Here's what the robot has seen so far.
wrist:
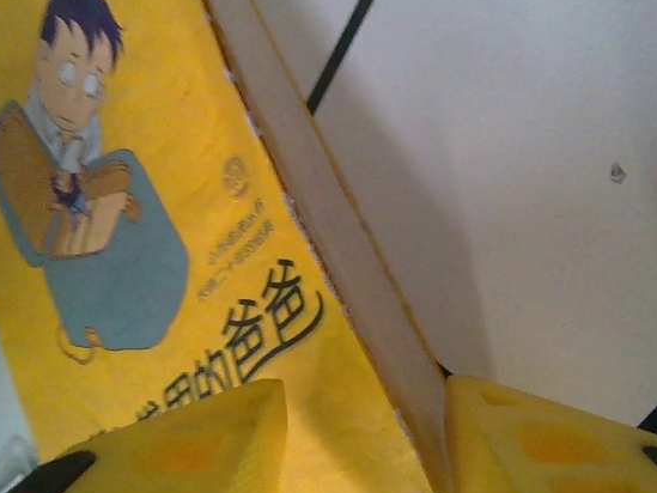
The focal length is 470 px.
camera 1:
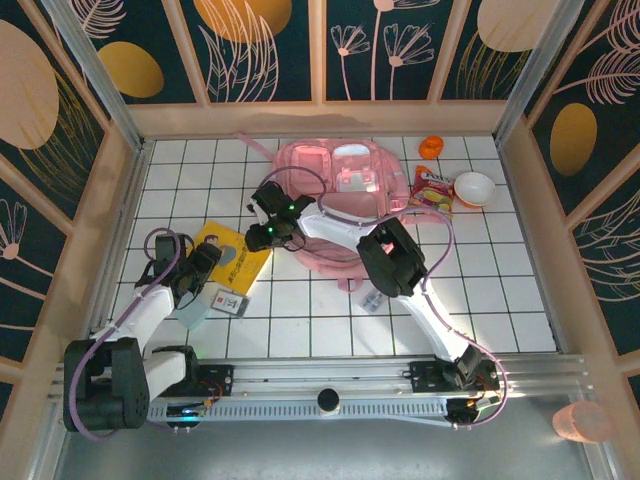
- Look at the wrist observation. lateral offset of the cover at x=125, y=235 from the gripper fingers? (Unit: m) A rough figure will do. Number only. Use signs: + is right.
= -0.06
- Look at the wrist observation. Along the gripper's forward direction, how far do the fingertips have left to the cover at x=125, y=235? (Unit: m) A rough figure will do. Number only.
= 0.05
